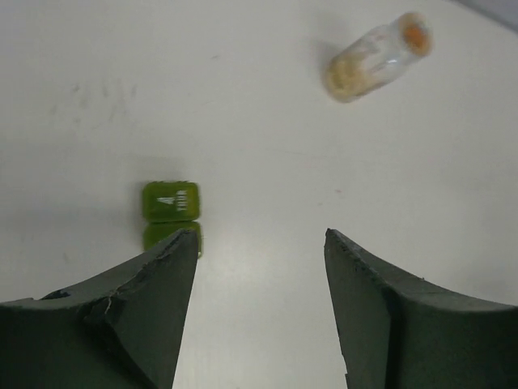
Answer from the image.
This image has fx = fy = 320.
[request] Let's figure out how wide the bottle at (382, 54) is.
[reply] Around 0.048m.
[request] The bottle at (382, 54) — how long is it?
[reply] Around 0.102m.
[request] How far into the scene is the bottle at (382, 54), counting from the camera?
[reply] Around 0.274m.
